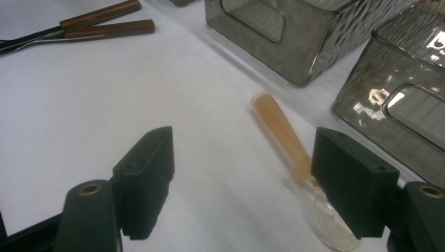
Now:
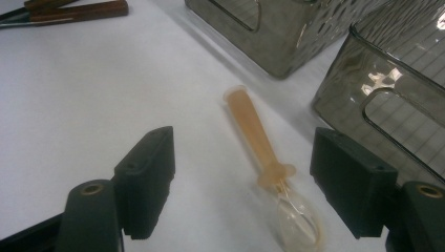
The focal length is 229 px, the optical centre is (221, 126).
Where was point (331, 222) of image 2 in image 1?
hidden
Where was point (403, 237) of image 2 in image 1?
on the gripper
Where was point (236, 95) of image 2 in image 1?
[263, 99]
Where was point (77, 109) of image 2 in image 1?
[110, 114]
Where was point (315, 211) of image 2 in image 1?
hidden
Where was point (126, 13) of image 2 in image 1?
[152, 31]
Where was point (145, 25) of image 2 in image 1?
[170, 41]
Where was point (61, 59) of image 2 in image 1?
[93, 70]
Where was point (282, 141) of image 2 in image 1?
[308, 141]
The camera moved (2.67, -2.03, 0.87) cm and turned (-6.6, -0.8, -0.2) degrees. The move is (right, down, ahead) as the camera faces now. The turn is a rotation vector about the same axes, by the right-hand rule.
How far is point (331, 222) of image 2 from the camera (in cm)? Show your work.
Same point in image 1: hidden, so can't triangulate
Depth by eye ≈ 14.9 cm
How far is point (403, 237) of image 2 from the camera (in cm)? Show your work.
Same point in image 1: it moves with the camera, so can't triangulate
Depth by eye ≈ 6.0 cm
